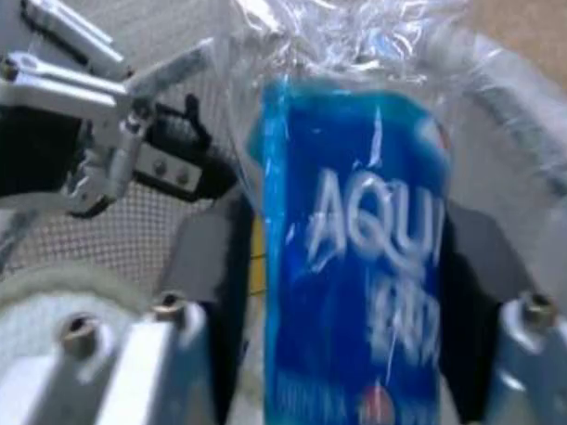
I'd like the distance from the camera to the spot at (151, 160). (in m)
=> around 0.190 m
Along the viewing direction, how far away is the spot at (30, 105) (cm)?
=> around 16.2 cm
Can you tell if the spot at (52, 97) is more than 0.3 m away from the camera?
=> no
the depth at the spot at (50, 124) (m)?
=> around 0.170 m
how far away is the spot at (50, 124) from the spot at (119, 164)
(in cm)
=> around 2.7 cm
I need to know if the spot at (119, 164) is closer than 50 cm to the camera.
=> yes
